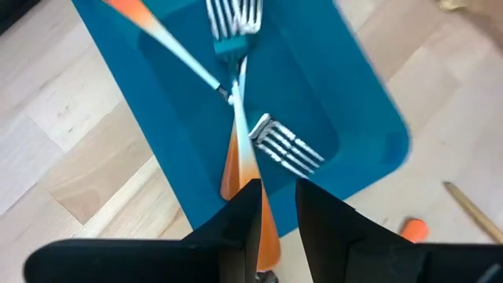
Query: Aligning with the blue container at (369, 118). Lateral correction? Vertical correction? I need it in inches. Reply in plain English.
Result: You point straight at the blue container at (369, 118) after moving 2.5 inches to the right and 0.6 inches up.
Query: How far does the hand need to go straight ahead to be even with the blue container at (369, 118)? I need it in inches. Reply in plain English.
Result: The approach depth from the fingertips to the blue container at (369, 118) is about 2.4 inches.
